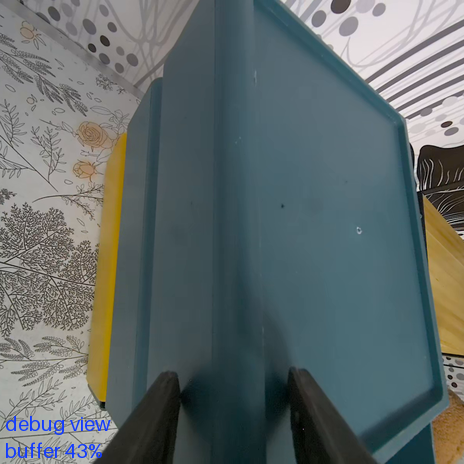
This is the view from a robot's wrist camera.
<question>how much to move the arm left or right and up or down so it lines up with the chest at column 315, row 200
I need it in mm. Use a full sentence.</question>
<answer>Getting the TCP in line with the chest at column 315, row 200 takes 45 mm right and 41 mm up.</answer>
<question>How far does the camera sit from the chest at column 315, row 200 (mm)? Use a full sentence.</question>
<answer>The camera sees the chest at column 315, row 200 at a depth of 136 mm.</answer>
